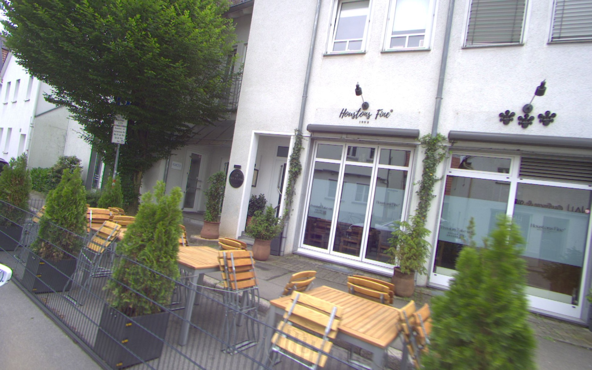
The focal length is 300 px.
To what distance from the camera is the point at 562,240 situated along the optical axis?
549 centimetres

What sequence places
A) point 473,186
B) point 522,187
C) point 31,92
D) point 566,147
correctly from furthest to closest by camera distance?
point 31,92 > point 473,186 > point 522,187 > point 566,147

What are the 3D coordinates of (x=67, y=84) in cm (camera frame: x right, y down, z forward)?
(-609, -277, 807)

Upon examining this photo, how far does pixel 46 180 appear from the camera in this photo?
40.5 feet

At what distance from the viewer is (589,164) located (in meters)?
5.35

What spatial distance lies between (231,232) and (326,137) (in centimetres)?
349

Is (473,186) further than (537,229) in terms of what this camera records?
Yes

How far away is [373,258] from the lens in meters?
7.87

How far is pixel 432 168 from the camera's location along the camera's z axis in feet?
19.9

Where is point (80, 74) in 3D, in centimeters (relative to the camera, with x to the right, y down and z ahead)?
(-495, -259, 693)

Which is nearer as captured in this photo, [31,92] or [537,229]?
[537,229]

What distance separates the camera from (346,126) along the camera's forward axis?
6964 millimetres

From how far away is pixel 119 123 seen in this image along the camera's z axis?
29.4ft

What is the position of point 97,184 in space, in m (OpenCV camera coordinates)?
(-8.15, -0.35, 12.43)

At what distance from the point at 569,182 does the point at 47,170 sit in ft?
58.6

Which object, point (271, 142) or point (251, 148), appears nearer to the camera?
point (251, 148)

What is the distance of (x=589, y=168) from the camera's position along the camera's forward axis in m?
5.33

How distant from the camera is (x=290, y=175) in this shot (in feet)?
24.5

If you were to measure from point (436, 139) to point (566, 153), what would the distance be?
213 cm

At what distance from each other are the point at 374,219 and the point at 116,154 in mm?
7836

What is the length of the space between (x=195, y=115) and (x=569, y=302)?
9.14 m

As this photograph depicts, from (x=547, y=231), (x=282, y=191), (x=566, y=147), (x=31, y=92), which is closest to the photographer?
(x=566, y=147)

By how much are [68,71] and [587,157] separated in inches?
416
